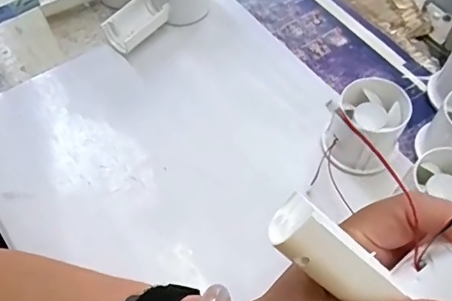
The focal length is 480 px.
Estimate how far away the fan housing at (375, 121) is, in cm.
36.6
